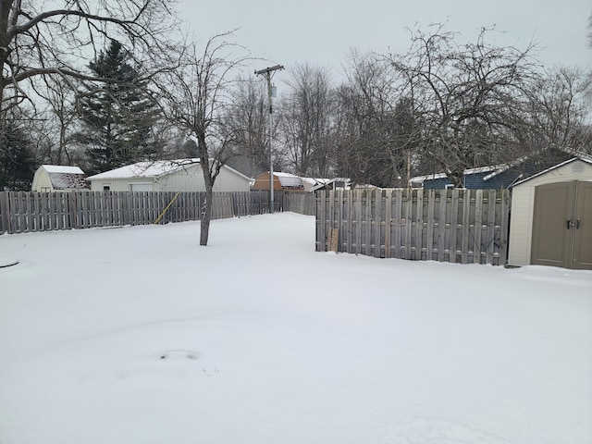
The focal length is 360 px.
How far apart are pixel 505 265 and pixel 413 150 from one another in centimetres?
441

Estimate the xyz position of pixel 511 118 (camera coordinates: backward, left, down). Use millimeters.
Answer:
(-9430, -5557, -2665)

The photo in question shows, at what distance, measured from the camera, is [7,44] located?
8.21 metres

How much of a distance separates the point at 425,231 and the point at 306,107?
1425 inches

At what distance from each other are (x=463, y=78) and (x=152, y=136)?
10.2m

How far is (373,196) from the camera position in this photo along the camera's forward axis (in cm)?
895

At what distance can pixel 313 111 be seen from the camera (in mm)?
41938

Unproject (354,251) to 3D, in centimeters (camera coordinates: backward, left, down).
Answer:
(-926, -149, 74)

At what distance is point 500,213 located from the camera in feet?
25.6

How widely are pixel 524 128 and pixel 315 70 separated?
3677 centimetres

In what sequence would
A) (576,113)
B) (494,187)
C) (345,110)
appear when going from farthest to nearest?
(345,110) > (576,113) > (494,187)

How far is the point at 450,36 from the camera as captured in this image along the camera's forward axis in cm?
1043

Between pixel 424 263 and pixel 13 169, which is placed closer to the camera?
pixel 424 263

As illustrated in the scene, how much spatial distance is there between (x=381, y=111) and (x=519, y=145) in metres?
4.84

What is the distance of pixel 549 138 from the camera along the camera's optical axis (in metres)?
11.0

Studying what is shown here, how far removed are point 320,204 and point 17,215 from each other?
1204 cm

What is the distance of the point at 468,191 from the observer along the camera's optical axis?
8031 mm

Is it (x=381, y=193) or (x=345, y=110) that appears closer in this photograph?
(x=381, y=193)

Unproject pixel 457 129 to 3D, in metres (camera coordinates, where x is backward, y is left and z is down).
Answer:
(-9.60, -4.25, -2.42)

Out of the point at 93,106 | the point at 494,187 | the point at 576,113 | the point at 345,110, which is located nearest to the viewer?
the point at 93,106

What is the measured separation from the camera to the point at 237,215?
77.8 ft

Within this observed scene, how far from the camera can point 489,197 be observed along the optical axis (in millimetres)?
7879

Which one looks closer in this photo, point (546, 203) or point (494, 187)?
point (546, 203)
